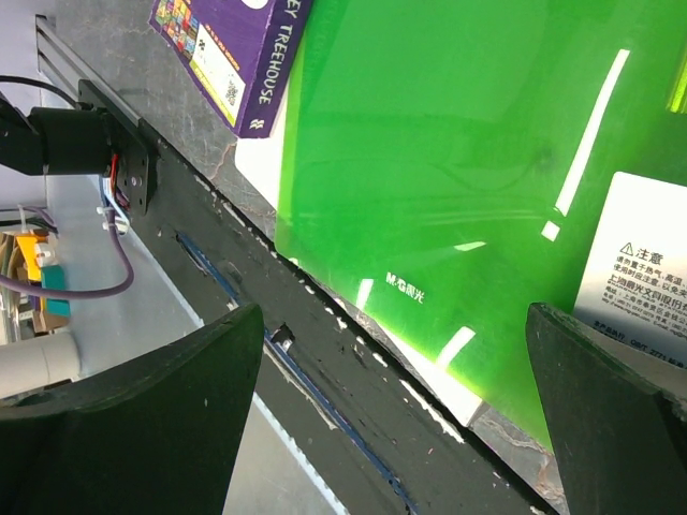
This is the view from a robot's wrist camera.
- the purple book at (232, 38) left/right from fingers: 9.1 cm left.
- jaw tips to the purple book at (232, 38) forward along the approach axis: 17.5 cm.
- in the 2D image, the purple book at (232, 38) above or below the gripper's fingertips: Above.
